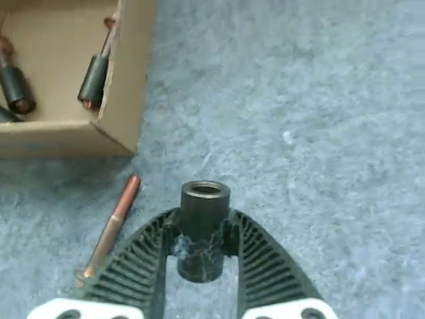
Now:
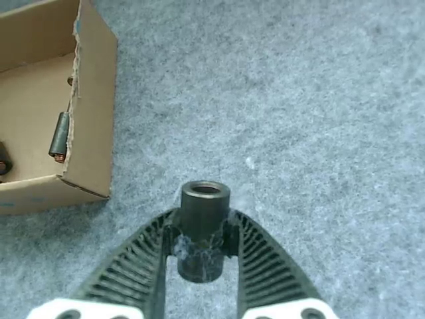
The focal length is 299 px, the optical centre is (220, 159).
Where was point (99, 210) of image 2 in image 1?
[124, 165]
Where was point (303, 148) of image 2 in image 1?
[345, 130]
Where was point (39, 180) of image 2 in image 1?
[72, 125]
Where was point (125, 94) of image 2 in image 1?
[162, 44]
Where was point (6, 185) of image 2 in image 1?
[34, 126]
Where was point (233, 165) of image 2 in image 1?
[269, 137]
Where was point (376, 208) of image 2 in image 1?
[414, 201]
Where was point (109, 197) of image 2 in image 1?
[135, 153]
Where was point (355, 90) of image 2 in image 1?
[410, 75]
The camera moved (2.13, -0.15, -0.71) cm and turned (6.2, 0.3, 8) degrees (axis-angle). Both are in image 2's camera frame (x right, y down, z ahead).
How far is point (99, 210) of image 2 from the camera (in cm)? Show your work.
Match in image 1: (124, 165)
Lens distortion: small
With the camera's turn undone = (124, 165) rotated by (-6.2, -0.3, -8) degrees = (125, 211)
Parallax in x = 125 - 99 = 26 px
Pixels from centre = 125 - 220 = -95 px
Depth = (focal length * move right - pixels from centre * move ahead) / parallax = (299 * 2.13 - (-95) * (-0.71)) / 26 = (636.87 - 67.45) / 26 = 569.42 / 26 = 21.9 cm
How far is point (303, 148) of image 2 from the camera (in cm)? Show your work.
Match in image 1: (345, 130)
Lens distortion: small
With the camera's turn undone = (345, 130) rotated by (-6.2, -0.3, -8) degrees = (339, 146)
Parallax in x = 339 - 303 = 36 px
Pixels from centre = 339 - 220 = 119 px
Depth = (focal length * move right - pixels from centre * move ahead) / parallax = (299 * 2.13 - 119 * (-0.71)) / 36 = (636.87 - (-84.49)) / 36 = 721.36 / 36 = 20.0 cm
